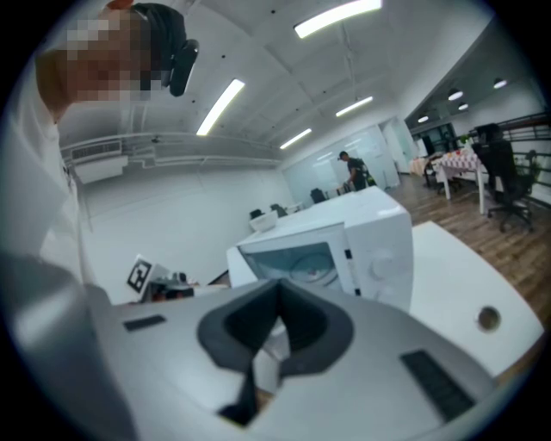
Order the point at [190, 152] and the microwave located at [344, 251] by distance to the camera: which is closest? the microwave located at [344, 251]
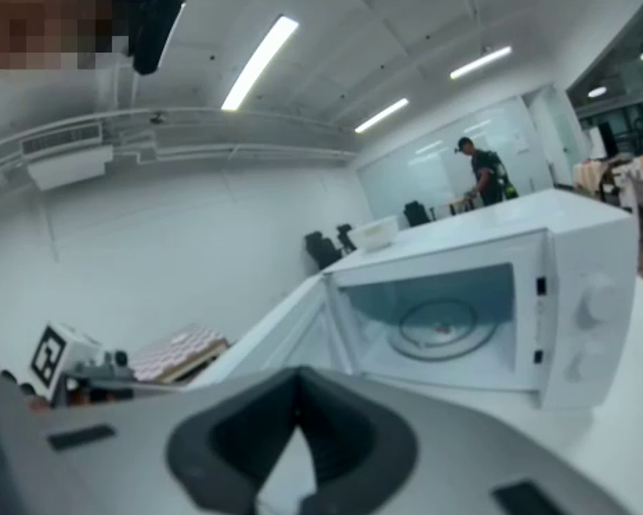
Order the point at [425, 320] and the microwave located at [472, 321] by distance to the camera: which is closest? the microwave located at [472, 321]
